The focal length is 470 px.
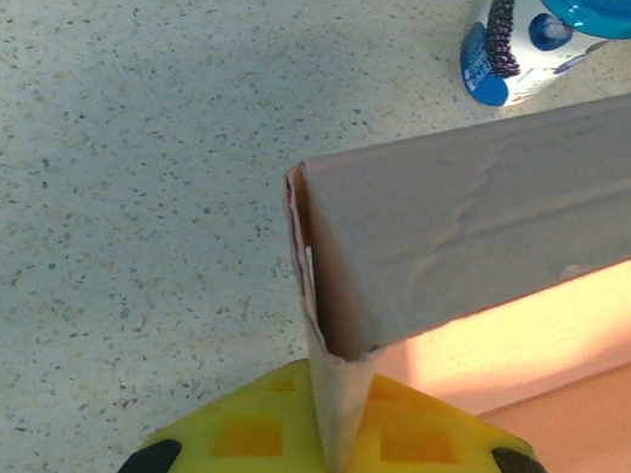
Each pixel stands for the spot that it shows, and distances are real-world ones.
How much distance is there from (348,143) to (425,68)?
8.5 centimetres

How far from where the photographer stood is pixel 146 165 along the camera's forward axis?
9.48 inches

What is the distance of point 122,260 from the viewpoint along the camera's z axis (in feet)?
0.737

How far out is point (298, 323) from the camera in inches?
9.31

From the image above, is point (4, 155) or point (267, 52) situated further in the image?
point (267, 52)

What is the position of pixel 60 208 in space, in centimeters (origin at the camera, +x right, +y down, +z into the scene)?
(-12.1, -1.3, 22.5)

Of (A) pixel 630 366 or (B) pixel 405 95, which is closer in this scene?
(A) pixel 630 366

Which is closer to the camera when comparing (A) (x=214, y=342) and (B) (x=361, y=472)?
(B) (x=361, y=472)

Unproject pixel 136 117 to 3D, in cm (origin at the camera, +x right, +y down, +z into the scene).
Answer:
(-9.4, -6.3, 24.7)

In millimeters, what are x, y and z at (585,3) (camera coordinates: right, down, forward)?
(129, -111, 214)

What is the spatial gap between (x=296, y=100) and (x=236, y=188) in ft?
0.221

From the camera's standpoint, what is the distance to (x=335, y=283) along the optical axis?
6.4 cm

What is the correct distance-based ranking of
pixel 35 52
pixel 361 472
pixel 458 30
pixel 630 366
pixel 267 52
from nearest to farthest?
pixel 361 472
pixel 630 366
pixel 35 52
pixel 267 52
pixel 458 30

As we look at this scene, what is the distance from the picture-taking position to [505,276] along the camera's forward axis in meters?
0.055

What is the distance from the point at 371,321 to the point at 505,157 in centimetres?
3.9

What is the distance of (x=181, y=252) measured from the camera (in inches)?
9.16

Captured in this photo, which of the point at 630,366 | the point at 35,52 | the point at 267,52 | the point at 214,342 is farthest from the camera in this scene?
the point at 267,52

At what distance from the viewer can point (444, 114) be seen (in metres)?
0.298

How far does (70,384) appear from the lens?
20.4 cm

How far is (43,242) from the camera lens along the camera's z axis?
0.218 meters

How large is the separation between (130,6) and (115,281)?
159 millimetres

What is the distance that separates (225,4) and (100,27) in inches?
2.89

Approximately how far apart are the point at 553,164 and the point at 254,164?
199mm
